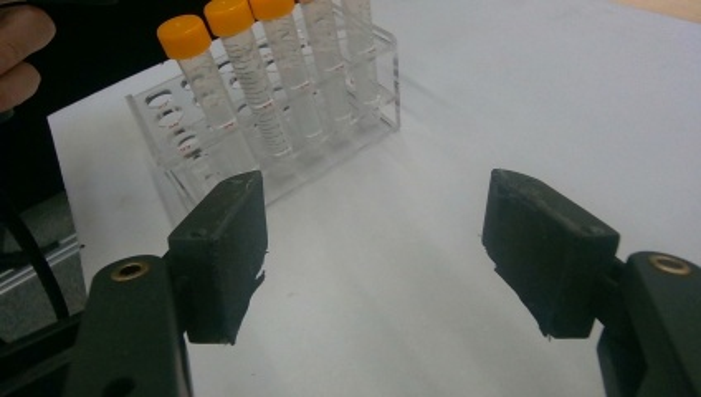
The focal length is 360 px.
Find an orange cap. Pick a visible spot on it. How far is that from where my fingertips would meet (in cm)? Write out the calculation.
Where the fingertips would meet: at (378, 226), depth ≈ 11.2 cm
Orange cap: at (184, 35), depth ≈ 15.5 cm
Forward = object depth - fingertip depth = 15.5 - 11.2 = 4.3 cm
Right of the fingertips ≈ -8.1 cm
Down from the fingertips ≈ -7.9 cm
Straight-line distance = √(forward² + right² + down²) = √(4.3² + (-8.1)² + (-7.9)²) = 12.1 cm
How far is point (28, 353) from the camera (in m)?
0.061
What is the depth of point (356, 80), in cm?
22.7
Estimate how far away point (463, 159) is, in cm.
24.4
